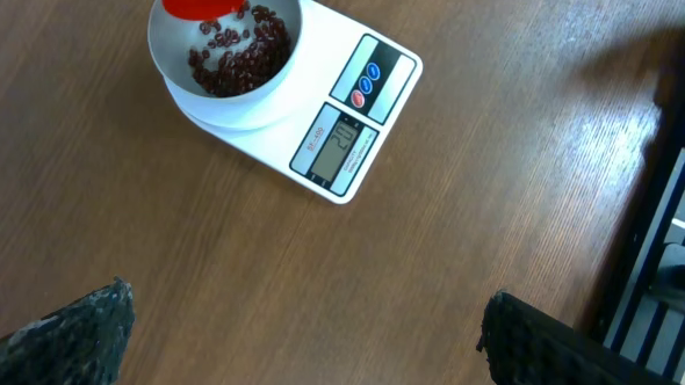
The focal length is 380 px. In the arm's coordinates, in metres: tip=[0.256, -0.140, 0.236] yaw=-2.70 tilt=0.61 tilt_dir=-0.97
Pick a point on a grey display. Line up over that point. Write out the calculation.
Grey display: at (336, 145)
Going straight down, the gripper lands at: (343, 256)
Offset right in the picture ≈ -0.006 m
Offset up in the picture ≈ 0.097 m
Picture right, in the arm's axes = (cos(yaw), sin(yaw)) = (cos(-2.70), sin(-2.70)) = (-0.904, -0.427)
Picture up, in the arm's axes = (-sin(yaw), cos(yaw)) = (0.427, -0.904)
Move = offset right × picture right + offset up × picture up = -0.006 × (-0.904, -0.427) + 0.097 × (0.427, -0.904) = (0.047, -0.085) m
New position = tip + move = (0.256, -0.140) + (0.047, -0.085) = (0.303, -0.225) m
Distance to move = √(0.047² + (-0.085)²) = 0.097 m
Already lined up (within 0.02 m)? 0.097 ≥ 0.02, so no
